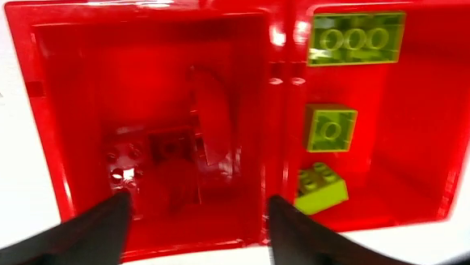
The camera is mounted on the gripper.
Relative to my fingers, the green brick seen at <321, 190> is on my right.
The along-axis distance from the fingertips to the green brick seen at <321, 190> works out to 0.05 m.
